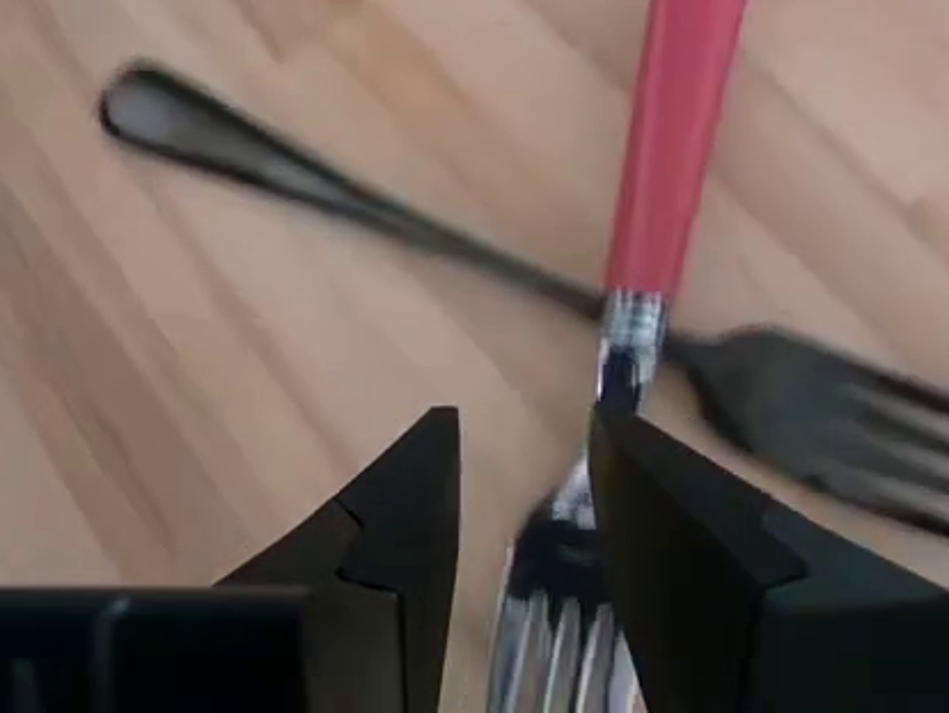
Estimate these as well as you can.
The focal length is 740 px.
### Was the camera aimed too far left to have the red-handled fork at (654, 186) centred?
Yes

### If the camera panned right, would the red-handled fork at (654, 186)'s distance from the centre of the view grow?
No

